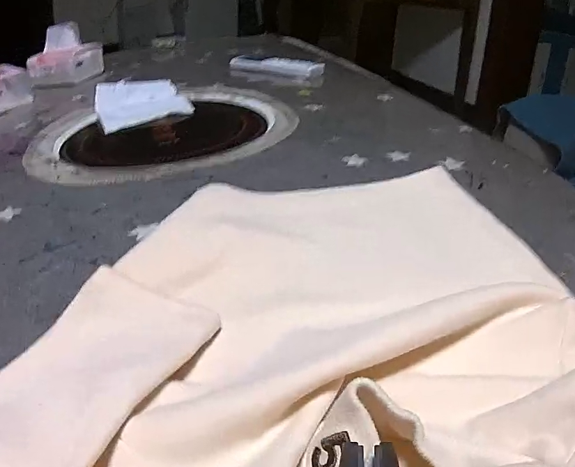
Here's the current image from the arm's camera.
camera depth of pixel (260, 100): 0.664 metres.
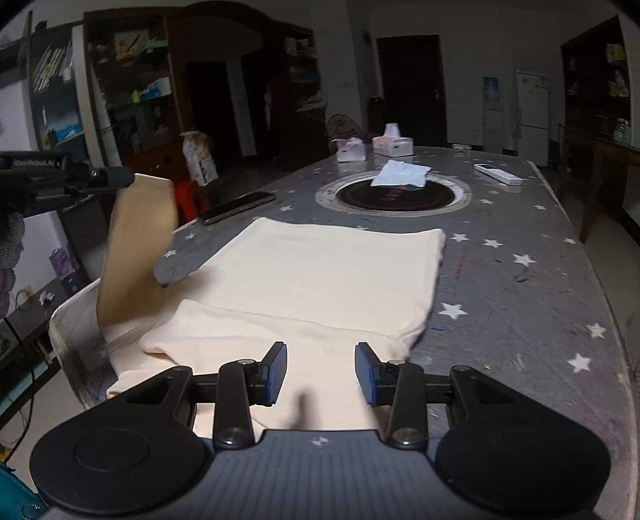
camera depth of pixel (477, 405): 0.061 metres.
